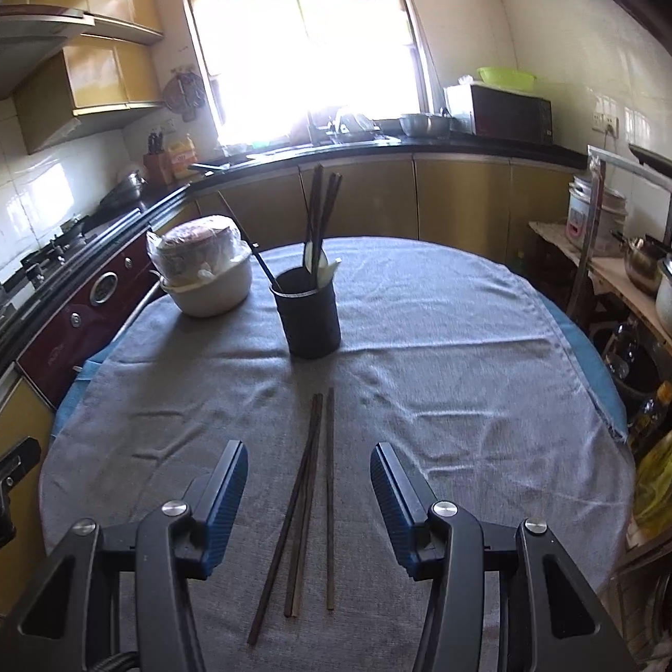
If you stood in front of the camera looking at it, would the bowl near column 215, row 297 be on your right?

Yes.

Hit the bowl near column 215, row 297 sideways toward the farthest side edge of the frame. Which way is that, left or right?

Right.

